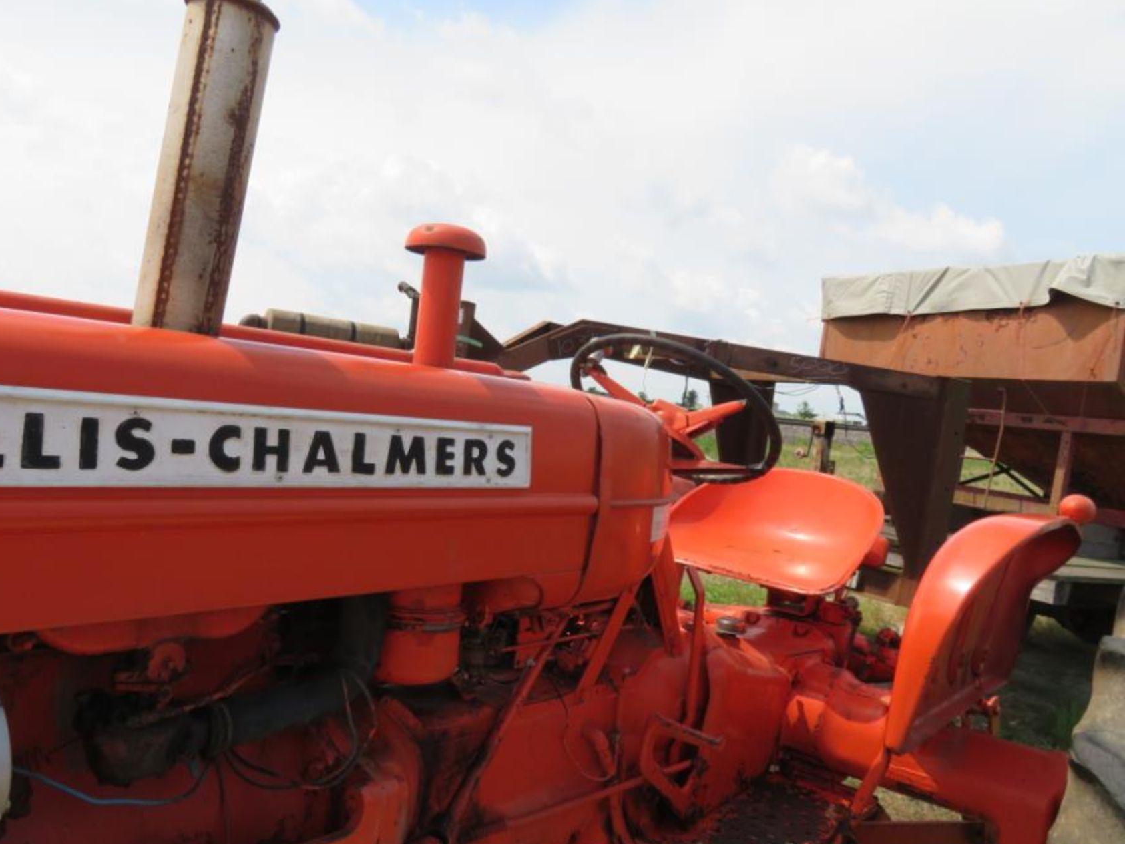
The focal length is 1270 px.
Query: Tell me the actual length of the tractor seat at x=778, y=531. Roughly is fine.
Result: About 50 cm, I think.
Query: In terms of depth, which comes first from the camera: the air cleaner cap at x=446, y=240 or the rear fender at x=970, y=620?
Result: The air cleaner cap.
Query: Can u tell how long the steering wheel at x=682, y=416 is
Roughly is fine.
Result: That's around 41 cm.
Query: depth from camera for the tractor seat at x=778, y=531
Roughly is fine.
Result: 303 cm, roughly.
Query: Quick question, how long is the air cleaner cap at x=446, y=240? Roughly is fine.
Result: 11 cm or so.
